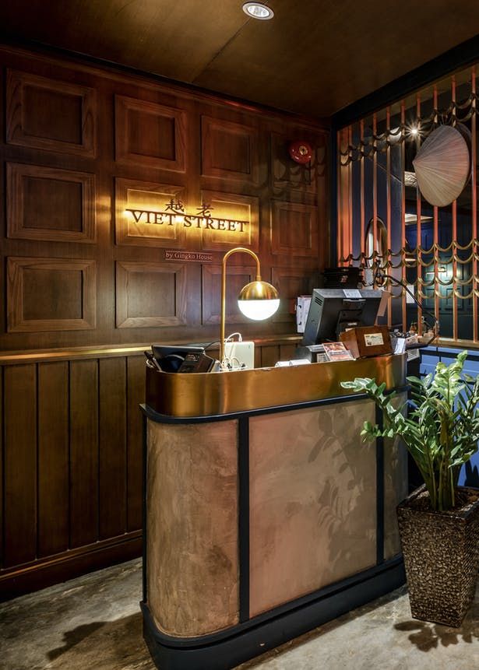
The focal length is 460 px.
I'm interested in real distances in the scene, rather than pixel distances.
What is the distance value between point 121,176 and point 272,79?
3.99 feet

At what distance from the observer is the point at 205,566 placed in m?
1.85

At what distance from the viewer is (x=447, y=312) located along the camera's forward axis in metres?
9.00

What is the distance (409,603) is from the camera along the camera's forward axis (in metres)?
2.28

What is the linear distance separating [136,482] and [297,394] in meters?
1.46

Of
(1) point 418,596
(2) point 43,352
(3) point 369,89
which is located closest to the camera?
(1) point 418,596

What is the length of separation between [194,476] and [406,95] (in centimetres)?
296

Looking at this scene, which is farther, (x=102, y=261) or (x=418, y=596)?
(x=102, y=261)

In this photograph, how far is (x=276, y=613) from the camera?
2.00m

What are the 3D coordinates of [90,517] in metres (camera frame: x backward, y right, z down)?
(-2.80, -0.90, 1.11)

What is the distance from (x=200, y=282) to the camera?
128 inches

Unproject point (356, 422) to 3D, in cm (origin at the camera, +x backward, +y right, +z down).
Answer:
(-223, 56, 43)

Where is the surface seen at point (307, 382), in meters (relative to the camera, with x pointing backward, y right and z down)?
(-2.07, 0.30, 0.21)

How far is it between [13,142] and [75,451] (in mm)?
1793

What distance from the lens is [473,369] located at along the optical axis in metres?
2.87

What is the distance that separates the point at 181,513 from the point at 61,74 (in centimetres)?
253

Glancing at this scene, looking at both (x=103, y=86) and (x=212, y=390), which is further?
(x=103, y=86)

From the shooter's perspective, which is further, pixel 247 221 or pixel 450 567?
pixel 247 221

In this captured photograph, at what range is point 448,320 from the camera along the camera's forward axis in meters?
9.40

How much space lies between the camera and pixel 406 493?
2.45 m

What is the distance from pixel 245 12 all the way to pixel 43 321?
199 cm

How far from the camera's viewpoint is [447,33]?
8.63 feet

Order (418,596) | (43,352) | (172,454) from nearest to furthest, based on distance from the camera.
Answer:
(172,454) < (418,596) < (43,352)
